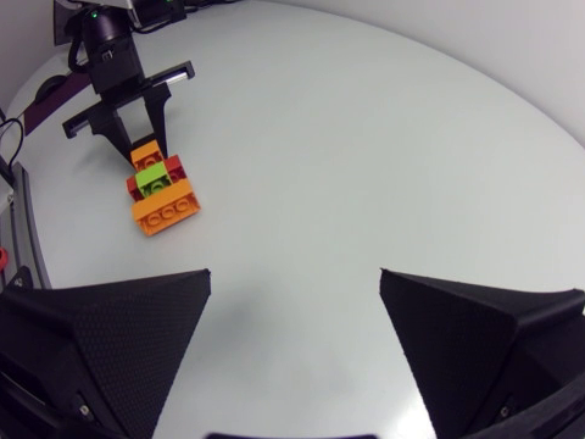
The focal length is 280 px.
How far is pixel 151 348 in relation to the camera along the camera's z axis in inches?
2.66

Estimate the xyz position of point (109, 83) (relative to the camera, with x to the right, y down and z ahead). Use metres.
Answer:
(-0.160, -0.115, 0.180)

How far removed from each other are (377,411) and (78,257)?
347mm

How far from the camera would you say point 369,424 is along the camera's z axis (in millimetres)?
173

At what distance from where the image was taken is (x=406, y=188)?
29.7cm

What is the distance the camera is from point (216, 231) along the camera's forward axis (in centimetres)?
27.3

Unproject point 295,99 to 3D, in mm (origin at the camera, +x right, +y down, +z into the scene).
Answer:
(4, -180, 391)

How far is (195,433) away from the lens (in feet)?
0.56

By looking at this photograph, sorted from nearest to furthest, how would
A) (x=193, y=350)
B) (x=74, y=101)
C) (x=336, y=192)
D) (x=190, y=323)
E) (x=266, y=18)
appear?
(x=190, y=323) → (x=193, y=350) → (x=336, y=192) → (x=74, y=101) → (x=266, y=18)

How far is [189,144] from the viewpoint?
344 millimetres

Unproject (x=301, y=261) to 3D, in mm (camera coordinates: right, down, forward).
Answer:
(8, 39, 254)

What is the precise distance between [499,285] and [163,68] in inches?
26.79

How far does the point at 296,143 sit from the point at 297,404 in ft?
0.94

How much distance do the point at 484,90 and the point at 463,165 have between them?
0.28m

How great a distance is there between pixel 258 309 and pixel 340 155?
200 mm

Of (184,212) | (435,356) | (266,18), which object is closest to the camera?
(435,356)

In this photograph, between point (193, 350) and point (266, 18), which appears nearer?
point (193, 350)

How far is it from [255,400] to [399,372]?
12.0cm

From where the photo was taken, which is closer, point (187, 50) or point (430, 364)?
point (430, 364)

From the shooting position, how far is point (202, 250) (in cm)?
26.2

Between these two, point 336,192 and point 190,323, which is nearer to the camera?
point 190,323

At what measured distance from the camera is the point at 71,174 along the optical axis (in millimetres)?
328

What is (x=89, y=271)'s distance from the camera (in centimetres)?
24.7
